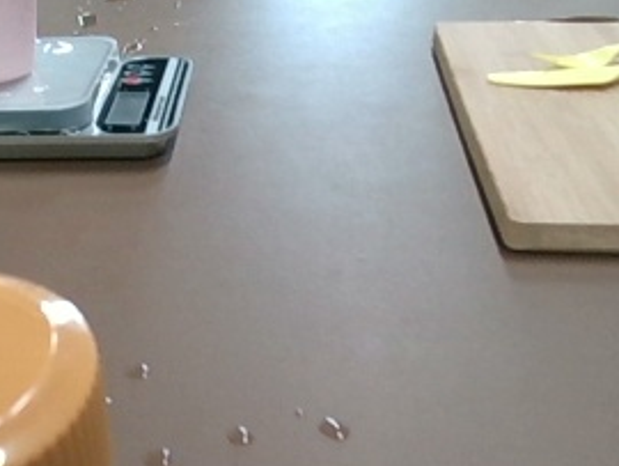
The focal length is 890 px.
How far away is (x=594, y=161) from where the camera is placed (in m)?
0.51

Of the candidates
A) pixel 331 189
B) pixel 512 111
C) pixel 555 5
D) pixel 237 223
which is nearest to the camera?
pixel 237 223

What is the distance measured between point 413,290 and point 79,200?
19.8cm

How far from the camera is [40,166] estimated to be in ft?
1.77

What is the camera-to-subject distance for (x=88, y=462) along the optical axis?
9.4 cm

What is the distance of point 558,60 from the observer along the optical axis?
0.64m

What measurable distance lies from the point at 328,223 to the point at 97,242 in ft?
0.40

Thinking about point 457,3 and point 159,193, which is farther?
point 457,3

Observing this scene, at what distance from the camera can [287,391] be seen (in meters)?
0.36

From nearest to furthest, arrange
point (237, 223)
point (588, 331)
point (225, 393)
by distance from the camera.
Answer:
point (225, 393) < point (588, 331) < point (237, 223)

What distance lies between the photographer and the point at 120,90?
23.25 inches

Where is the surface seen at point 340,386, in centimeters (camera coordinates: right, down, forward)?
(1.2, 6.2, 36.0)

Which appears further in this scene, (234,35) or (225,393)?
(234,35)

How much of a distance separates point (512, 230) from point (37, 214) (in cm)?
24.9

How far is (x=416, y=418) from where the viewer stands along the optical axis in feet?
1.13

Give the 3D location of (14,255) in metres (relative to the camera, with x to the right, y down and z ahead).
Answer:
(-0.151, 0.011, 0.442)

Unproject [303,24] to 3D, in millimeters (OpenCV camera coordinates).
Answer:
(-9, -177, 799)

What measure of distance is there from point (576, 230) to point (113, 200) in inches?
9.49

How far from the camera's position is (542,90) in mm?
607

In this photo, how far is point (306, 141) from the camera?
575 millimetres

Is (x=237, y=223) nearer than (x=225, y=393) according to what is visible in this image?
No

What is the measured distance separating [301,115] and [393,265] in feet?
0.65
